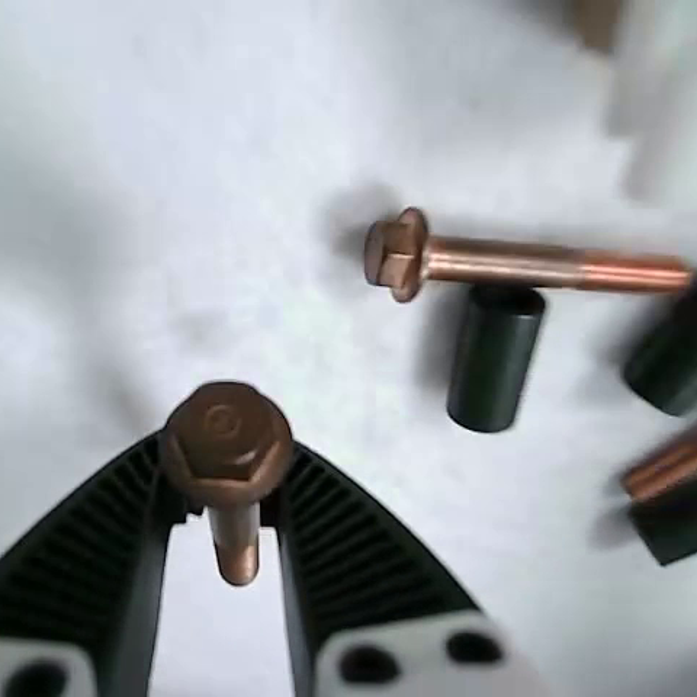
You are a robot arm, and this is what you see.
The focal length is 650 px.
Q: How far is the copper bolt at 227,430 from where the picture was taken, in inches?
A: 4.1 inches
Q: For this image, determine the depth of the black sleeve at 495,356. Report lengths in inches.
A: 6.1 inches
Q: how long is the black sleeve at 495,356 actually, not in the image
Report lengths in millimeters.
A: 38 millimeters
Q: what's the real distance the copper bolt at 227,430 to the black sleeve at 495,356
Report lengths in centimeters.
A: 7.9 centimeters
